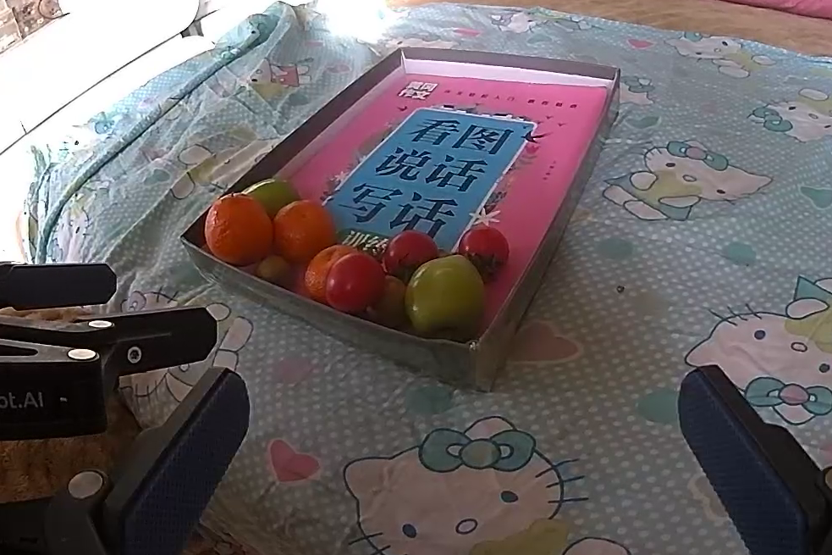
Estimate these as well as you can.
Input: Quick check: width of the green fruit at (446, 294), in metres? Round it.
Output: Roughly 0.04 m.
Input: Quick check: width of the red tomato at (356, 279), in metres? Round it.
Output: Roughly 0.03 m.
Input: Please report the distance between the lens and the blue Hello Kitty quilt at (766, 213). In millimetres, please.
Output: Close to 315 mm.
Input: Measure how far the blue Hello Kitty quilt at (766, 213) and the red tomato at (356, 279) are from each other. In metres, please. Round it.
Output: About 0.27 m, straight-line.
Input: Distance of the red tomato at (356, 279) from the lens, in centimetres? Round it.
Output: Depth: 25 cm.
